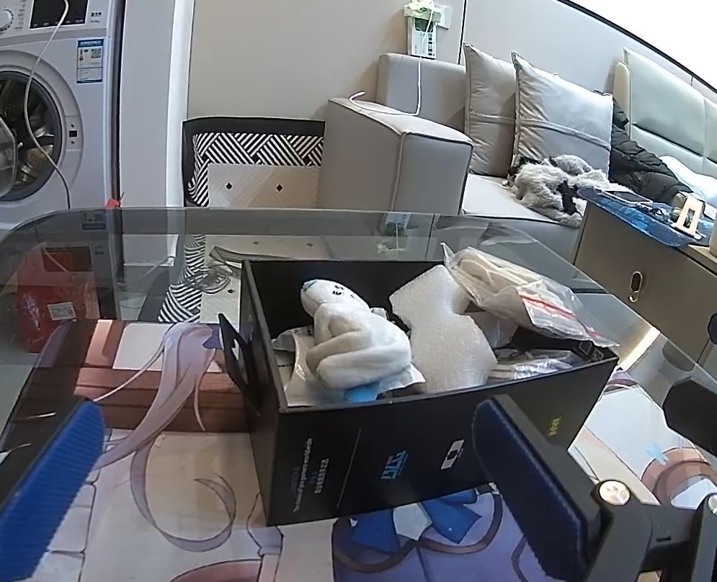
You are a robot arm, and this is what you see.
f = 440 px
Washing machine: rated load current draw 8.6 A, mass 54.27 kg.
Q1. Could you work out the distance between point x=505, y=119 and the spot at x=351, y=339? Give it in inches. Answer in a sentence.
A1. They're about 58.6 inches apart.

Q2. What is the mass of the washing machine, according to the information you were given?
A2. 54.27 kg

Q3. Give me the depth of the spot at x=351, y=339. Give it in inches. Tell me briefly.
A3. 7.0 inches from the camera.

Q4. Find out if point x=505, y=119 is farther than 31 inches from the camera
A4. Yes

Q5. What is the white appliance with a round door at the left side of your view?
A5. It is a front-loading washing machine.

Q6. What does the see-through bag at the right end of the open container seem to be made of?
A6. Clear plastic

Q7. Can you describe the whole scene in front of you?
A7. An open black box filled with a white soft-looking item, white foam and plastic bags sits on a table with a cartoon-style printed surface. Behind it are a light-coloured sofa with cushions, a cabinet and a washing machine. Your blue-padded gripper fingers show at the bottom of the view.

